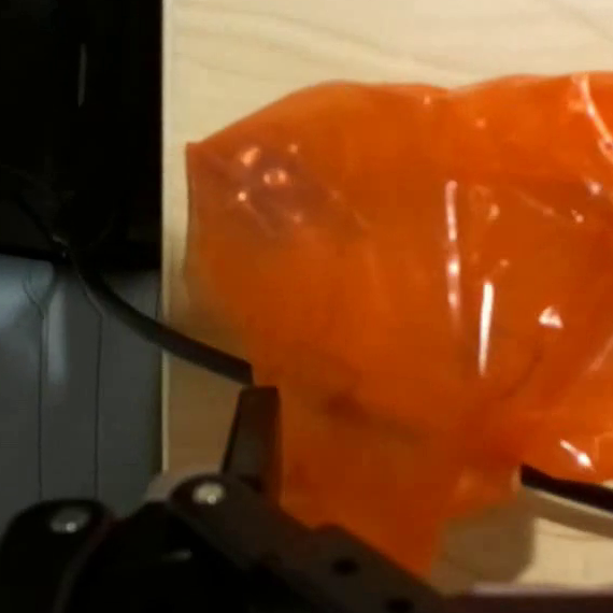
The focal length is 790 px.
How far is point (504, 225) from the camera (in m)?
0.17
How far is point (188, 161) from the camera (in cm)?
20.7
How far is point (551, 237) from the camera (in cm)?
17.1
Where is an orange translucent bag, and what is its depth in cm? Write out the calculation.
Location: (504, 257)
Edge pixels: (497, 81), (513, 488)
Span in pixels = sqrt((513 - 497)**2 + (488 - 81)**2) = 407 px
Real span ~ 9.5 cm
Depth = focal length * real span / span in pixels = 790 * 9.5 / 407 = 18.4 cm
